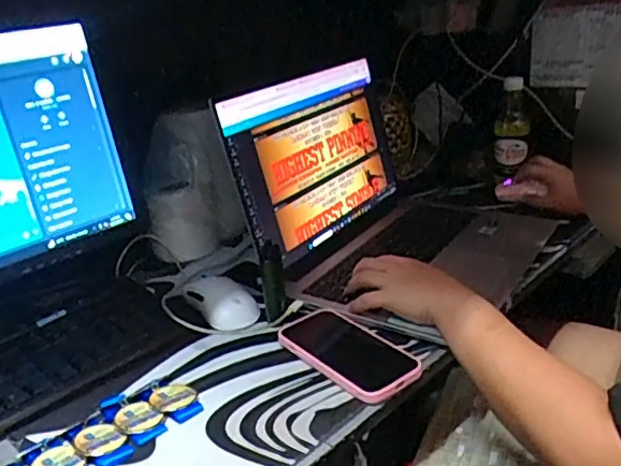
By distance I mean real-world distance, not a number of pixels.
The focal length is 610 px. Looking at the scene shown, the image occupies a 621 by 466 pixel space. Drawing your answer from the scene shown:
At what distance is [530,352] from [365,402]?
153 mm

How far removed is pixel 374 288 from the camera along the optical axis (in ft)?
2.20

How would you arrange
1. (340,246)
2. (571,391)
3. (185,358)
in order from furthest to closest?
(340,246) → (185,358) → (571,391)

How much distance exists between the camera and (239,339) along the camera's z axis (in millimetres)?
665

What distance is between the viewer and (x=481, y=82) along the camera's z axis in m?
1.10

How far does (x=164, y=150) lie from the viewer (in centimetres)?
83.3

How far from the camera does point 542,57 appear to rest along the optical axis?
1067 millimetres

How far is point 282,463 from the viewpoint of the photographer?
1.624 feet

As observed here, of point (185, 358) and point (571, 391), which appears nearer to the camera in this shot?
point (571, 391)

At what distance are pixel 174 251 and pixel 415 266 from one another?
0.36m

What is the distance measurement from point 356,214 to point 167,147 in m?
0.29

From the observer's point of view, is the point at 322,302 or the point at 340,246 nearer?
the point at 322,302

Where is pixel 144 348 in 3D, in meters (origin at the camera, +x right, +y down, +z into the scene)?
(-0.176, 0.122, 0.644)

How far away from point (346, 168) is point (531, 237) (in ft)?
0.91

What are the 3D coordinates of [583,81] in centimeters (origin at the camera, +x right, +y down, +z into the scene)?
(45.5, -25.3, 101.4)

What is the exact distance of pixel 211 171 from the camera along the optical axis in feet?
2.78

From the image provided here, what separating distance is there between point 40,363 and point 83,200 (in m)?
0.20

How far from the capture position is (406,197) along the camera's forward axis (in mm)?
1027

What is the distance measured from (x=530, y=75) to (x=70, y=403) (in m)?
0.95

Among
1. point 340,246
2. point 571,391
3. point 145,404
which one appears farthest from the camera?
point 340,246

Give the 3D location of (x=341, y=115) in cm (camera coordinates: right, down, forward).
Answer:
(4.5, -17.3, 89.6)

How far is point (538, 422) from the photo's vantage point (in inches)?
19.74

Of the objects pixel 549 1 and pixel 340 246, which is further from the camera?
pixel 549 1
